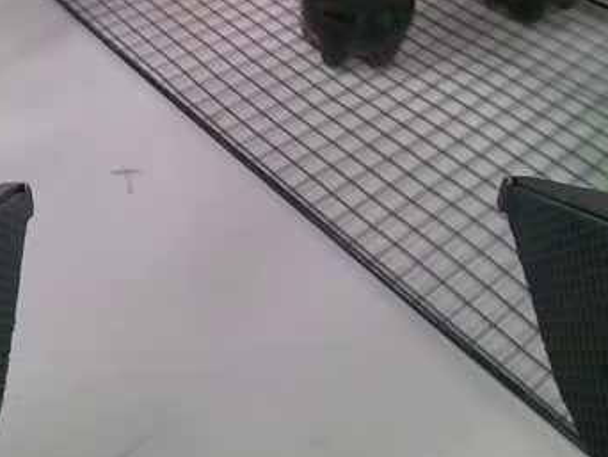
range offset the surface at (214, 125) behind the surface at (178, 230) (mm): 47
less depth (the surface at (242, 374) vs the surface at (399, 121)): surface at (242, 374)
the surface at (498, 143) distance from lens (mm): 362
viewer distance to the surface at (436, 196) (mm): 333
the surface at (436, 196) to the surface at (242, 374) straight line (mm): 128
